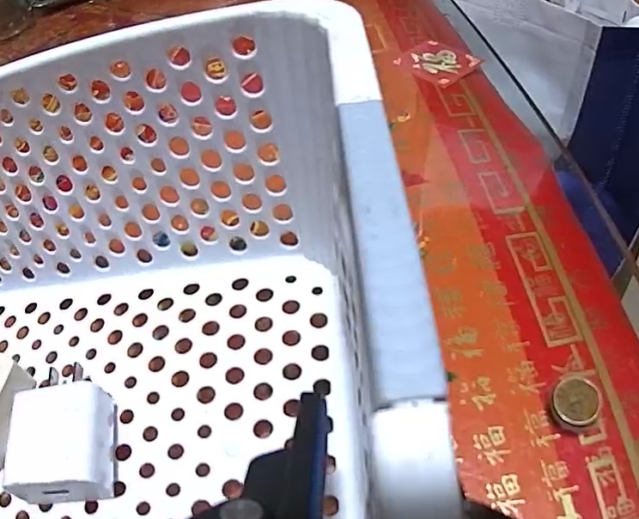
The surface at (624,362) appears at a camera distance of 194 millimetres.
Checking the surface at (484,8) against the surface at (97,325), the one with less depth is the surface at (97,325).
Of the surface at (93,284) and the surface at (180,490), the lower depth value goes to the surface at (180,490).
